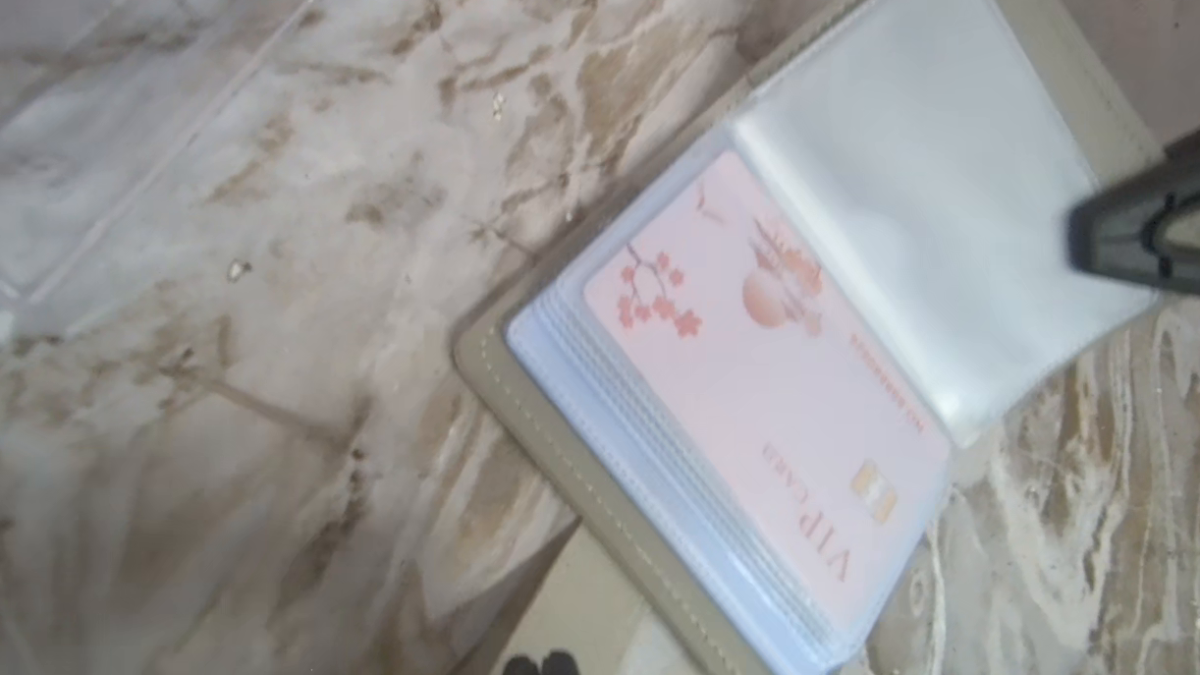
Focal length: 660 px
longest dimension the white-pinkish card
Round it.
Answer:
9 cm
